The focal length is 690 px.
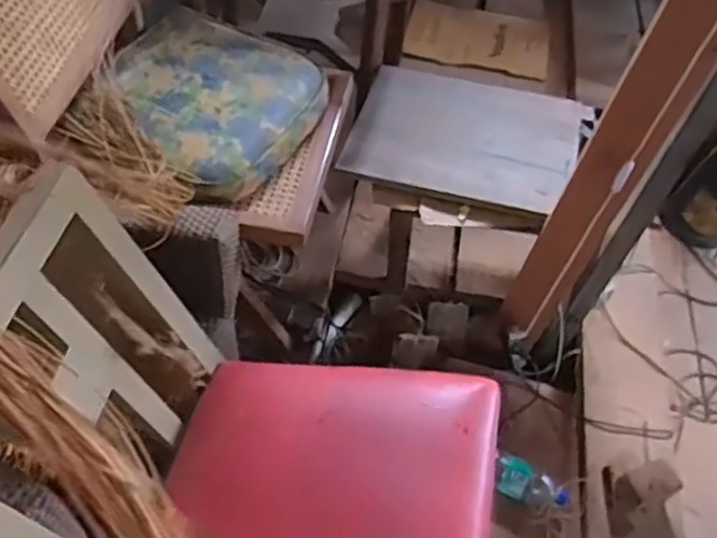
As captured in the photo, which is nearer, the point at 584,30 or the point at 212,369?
the point at 212,369

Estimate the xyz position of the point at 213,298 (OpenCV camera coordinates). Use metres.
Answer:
(-0.254, 0.052, 1.216)

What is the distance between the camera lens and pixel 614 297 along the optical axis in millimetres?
1694

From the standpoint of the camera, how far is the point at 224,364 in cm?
111.1

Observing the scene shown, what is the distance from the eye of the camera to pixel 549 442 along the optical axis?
1.478 meters

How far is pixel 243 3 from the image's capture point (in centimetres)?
211.4

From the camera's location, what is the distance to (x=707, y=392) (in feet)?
5.213

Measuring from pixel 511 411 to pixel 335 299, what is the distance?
19.19 inches

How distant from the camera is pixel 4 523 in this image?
0.740 metres

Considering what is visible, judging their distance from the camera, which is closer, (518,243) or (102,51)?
(102,51)

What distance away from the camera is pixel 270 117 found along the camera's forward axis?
52.15 inches

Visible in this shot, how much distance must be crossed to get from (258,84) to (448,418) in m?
0.738

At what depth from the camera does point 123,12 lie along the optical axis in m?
1.379

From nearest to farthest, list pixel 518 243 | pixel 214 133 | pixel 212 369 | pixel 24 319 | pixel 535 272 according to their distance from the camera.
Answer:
pixel 24 319, pixel 212 369, pixel 214 133, pixel 535 272, pixel 518 243

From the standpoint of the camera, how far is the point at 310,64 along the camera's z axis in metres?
1.373

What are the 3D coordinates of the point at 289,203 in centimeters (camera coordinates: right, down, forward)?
(-12.7, -11.9, 126.9)

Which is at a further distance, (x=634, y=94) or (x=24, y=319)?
(x=634, y=94)

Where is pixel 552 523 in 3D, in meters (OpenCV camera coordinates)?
(0.392, 0.513, 1.400)

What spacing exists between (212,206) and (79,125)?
0.944ft

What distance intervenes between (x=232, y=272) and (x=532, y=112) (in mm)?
772

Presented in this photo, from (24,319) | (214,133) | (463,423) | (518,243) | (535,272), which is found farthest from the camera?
(518,243)

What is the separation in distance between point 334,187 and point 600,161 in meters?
0.813

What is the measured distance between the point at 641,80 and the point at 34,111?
976 mm
